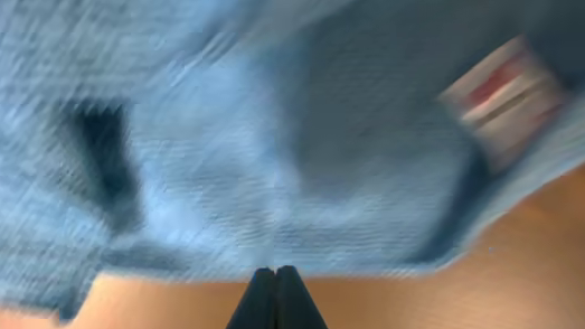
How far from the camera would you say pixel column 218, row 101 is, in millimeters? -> 111 mm
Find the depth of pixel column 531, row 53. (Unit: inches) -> 4.6 in
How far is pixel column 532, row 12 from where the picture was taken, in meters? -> 0.113 m
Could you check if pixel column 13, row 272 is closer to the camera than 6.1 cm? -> No
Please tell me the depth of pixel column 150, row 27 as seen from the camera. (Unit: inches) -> 3.9 in
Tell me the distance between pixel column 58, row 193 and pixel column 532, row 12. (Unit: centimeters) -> 15.8 cm
